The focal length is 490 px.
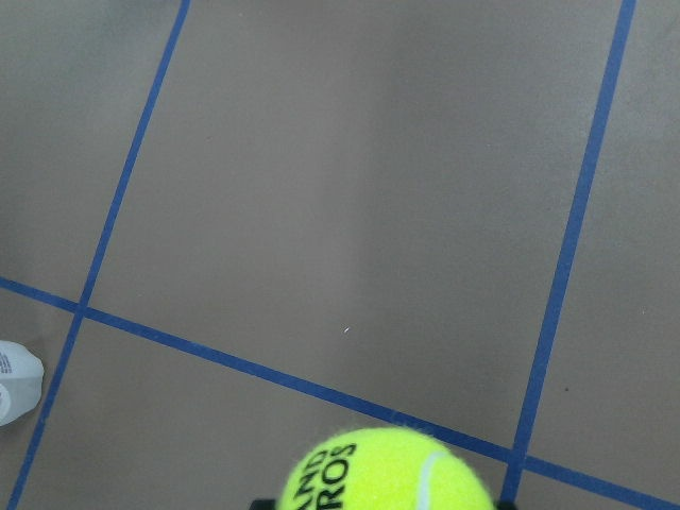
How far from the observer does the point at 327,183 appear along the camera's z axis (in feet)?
1.382

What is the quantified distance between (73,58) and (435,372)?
0.483 meters

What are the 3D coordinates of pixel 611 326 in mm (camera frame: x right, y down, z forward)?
(193, 53, 349)

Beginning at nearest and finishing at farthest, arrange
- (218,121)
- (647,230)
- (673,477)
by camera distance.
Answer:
(673,477)
(647,230)
(218,121)

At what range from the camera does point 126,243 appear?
0.458m

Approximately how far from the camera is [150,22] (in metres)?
0.500

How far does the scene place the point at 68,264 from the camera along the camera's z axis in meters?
0.470

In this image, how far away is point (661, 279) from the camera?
1.137 ft

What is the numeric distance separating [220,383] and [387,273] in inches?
6.60

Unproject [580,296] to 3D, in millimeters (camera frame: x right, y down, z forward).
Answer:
(175, 32, 357)

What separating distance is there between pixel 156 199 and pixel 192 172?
4.3 cm

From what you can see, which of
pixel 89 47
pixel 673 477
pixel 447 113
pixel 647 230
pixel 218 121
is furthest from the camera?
pixel 89 47

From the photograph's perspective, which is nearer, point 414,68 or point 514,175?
point 514,175

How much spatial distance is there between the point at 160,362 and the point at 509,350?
29.0 centimetres

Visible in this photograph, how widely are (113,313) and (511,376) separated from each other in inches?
13.65

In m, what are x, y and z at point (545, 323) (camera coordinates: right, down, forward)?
(0.151, 0.052, 0.360)

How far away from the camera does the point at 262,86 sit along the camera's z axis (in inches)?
17.88

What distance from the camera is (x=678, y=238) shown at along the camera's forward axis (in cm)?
34.9

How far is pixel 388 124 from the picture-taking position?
41.8 cm

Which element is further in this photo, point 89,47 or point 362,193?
point 89,47

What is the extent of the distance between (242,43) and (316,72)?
8.4cm

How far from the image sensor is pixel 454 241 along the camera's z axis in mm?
386

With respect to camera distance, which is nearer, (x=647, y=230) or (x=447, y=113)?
(x=647, y=230)
